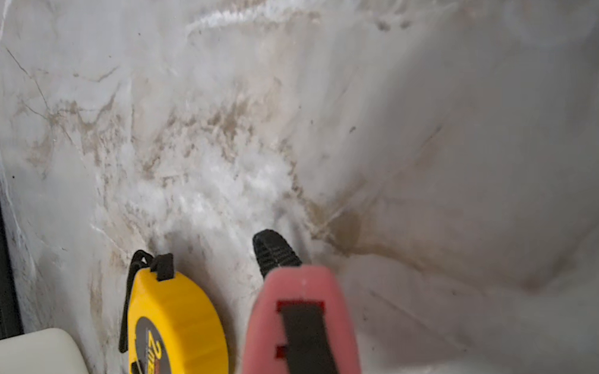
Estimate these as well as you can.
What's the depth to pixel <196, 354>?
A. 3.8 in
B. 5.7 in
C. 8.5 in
B
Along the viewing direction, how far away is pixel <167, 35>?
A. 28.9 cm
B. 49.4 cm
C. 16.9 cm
C
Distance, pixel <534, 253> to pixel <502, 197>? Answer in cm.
1.3 cm
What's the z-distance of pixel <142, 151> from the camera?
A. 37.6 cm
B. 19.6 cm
B
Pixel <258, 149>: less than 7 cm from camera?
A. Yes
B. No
B
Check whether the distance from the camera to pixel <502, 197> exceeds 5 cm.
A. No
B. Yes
B
